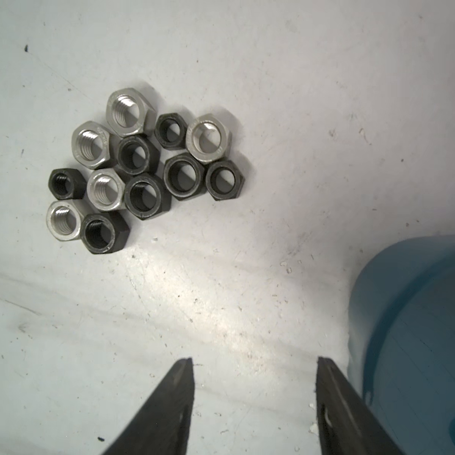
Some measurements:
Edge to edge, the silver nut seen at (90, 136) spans 2.3 cm.
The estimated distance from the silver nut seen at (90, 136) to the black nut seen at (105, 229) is 5.3 cm.
